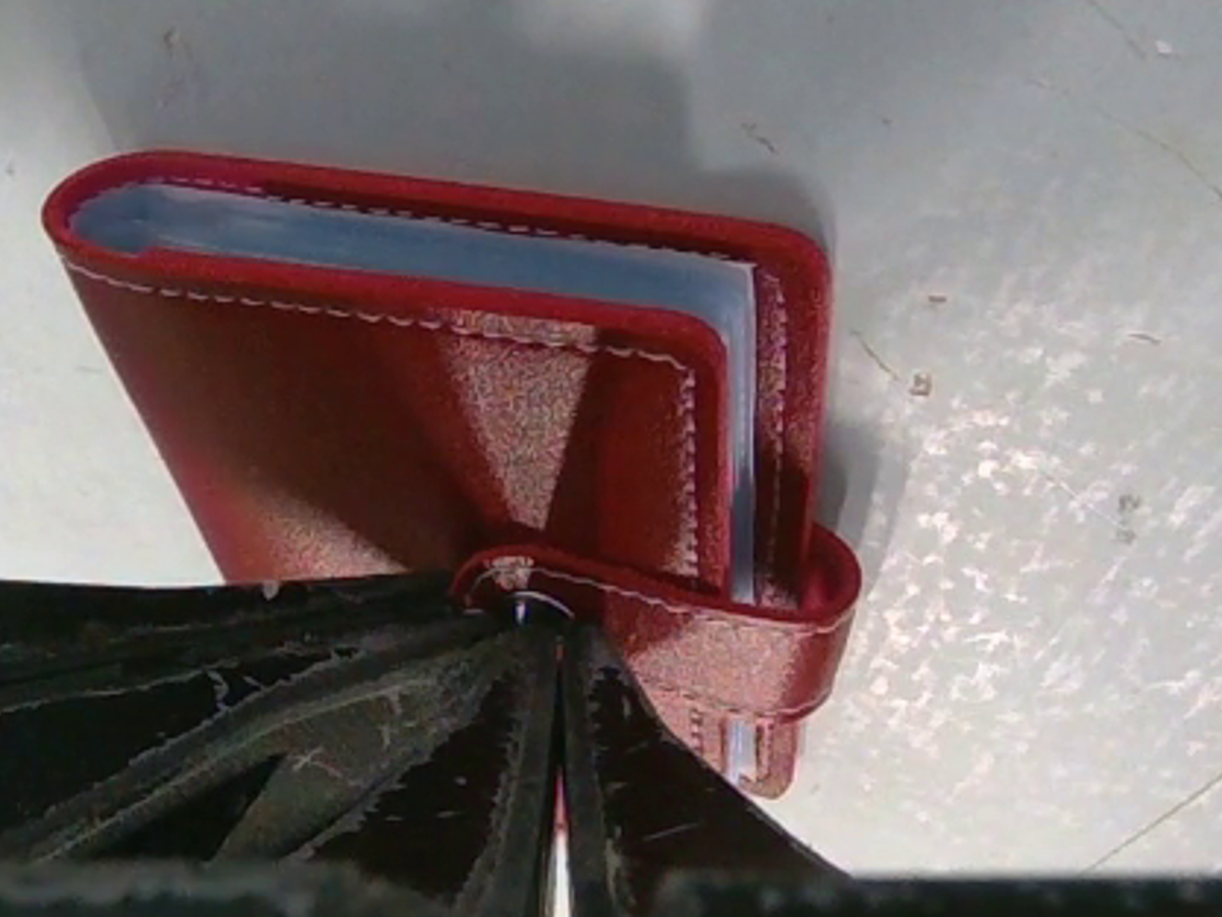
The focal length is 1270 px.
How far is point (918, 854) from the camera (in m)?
0.199
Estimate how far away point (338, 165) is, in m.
0.127
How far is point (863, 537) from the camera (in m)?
0.145
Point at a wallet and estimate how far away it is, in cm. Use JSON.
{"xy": [473, 379], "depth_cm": 12.3}
